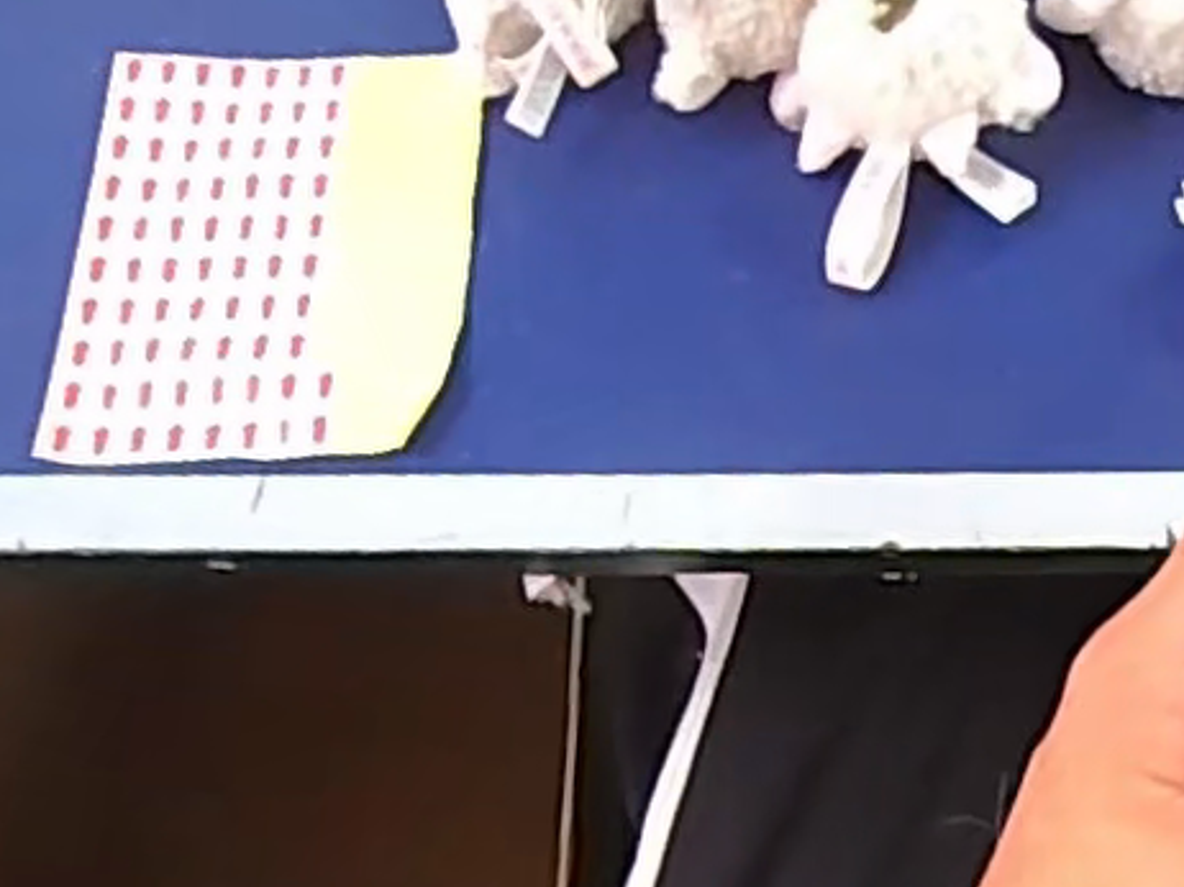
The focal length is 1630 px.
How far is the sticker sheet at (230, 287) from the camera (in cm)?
42.0
